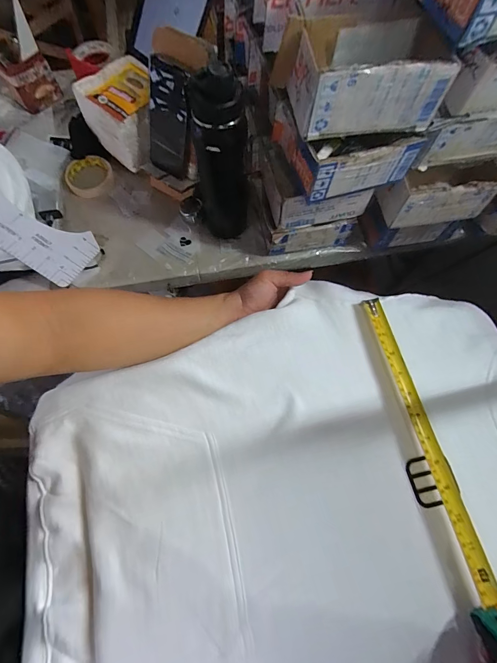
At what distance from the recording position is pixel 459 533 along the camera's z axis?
33.6cm

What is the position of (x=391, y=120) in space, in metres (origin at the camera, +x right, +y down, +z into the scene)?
(0.164, -0.244, 0.385)

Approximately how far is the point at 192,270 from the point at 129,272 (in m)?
0.116

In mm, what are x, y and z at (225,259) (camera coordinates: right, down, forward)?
(-43, -135, 625)

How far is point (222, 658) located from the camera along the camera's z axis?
1.004ft

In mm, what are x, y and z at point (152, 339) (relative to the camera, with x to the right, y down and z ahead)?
(-111, 9, 387)

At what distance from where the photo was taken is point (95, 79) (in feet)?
2.045

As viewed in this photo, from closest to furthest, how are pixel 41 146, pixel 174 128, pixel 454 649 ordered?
pixel 454 649, pixel 174 128, pixel 41 146

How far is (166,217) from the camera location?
65.8 cm

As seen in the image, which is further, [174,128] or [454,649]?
[174,128]

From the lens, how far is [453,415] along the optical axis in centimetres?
39.3

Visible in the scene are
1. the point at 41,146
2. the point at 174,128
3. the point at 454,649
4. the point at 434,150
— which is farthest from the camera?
the point at 41,146

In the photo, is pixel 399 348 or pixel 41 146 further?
pixel 41 146

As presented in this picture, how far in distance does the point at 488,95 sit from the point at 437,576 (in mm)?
530

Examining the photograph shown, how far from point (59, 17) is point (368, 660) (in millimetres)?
2708

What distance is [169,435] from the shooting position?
37.8cm

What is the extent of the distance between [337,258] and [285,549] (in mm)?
499

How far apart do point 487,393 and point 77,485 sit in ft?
1.590

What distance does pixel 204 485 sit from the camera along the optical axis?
1.191 feet

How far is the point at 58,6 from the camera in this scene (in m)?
1.691

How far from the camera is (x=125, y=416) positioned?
1.259 feet

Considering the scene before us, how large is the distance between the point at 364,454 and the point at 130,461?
0.260 m

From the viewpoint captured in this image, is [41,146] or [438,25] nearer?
[438,25]
